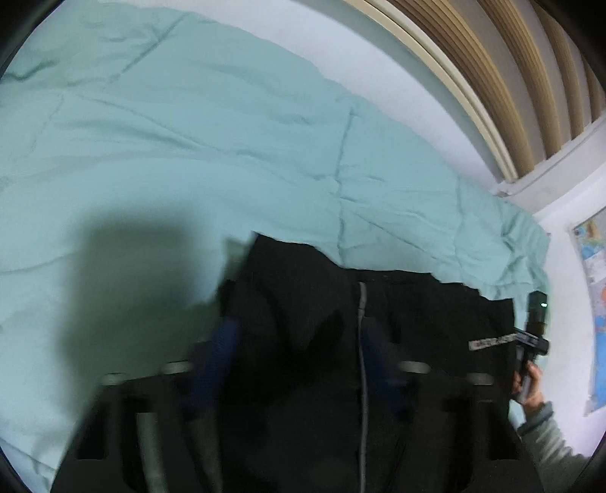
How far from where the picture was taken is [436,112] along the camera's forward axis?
18.87 inches

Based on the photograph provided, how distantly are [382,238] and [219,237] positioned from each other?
230mm

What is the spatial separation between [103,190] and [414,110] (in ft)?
2.21

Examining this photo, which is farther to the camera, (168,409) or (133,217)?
(133,217)

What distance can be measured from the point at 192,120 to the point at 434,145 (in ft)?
2.27

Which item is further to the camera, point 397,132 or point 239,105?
point 397,132

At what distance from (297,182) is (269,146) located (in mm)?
54

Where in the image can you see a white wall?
(341, 49)

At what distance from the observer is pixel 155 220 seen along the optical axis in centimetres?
14.3

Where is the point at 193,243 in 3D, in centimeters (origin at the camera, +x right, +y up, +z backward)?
(-7.7, 1.0, -15.6)

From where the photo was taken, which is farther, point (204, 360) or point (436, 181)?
point (436, 181)

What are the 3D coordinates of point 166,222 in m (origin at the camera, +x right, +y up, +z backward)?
(-0.097, 0.026, -0.148)

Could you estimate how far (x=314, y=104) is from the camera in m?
0.32

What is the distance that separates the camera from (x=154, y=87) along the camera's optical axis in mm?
177

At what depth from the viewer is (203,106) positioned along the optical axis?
0.679 feet

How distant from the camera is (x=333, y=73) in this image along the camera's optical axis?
0.40m

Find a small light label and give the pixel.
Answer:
(492, 343)

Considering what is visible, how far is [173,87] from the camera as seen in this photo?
0.19 m

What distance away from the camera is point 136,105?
157 mm
